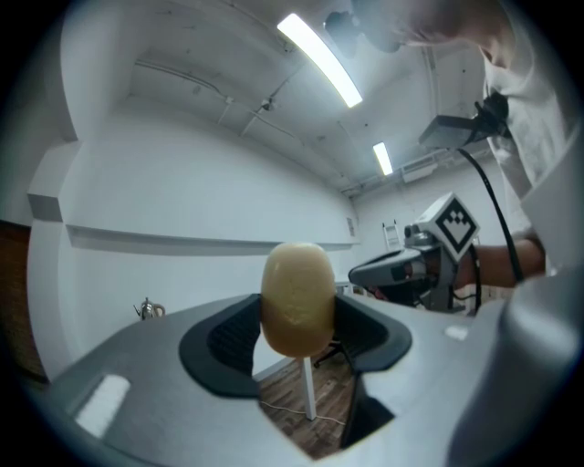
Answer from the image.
The actual distance between the spot at (397, 245) and the spot at (323, 210) is close to 8 ft.
Of the two, the spot at (285, 232) and the spot at (397, 245), the farther is the spot at (397, 245).
The estimated depth of the spot at (305, 141) from the camera is 7 ft.
The Euclidean distance from the spot at (175, 187) to the spot at (285, 232) measures 5 ft.
The estimated distance from the spot at (305, 141) to the spot at (276, 158) is 2 ft.
